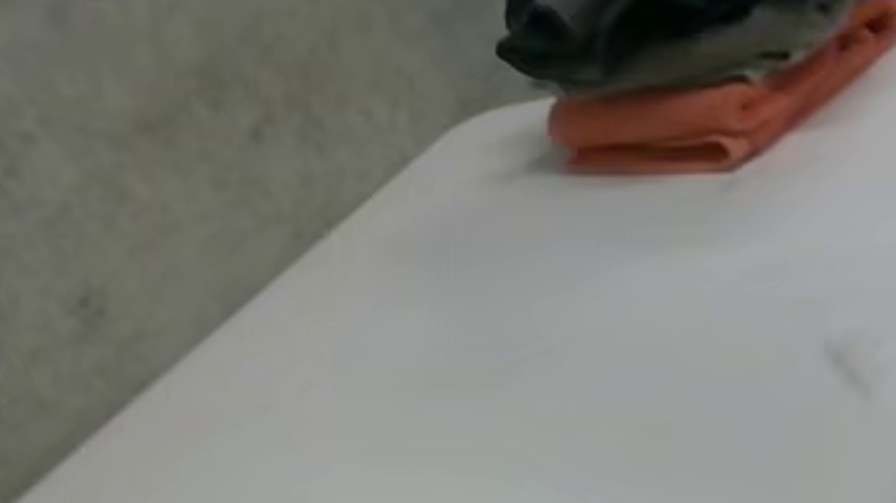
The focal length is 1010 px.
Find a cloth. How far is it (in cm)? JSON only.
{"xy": [704, 127], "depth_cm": 62.2}
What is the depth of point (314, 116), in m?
0.88
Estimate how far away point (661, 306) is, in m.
0.52
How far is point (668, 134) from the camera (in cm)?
64.9
